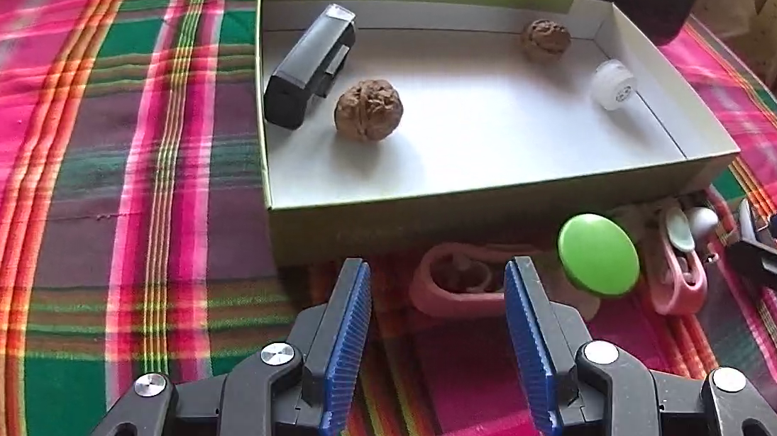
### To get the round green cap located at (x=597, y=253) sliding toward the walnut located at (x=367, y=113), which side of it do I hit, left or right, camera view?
right

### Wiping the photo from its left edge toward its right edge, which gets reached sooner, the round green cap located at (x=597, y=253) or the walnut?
the walnut

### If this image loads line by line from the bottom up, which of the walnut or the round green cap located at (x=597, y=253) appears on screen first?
the round green cap

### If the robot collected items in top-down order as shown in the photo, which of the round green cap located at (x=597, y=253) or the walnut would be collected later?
the round green cap

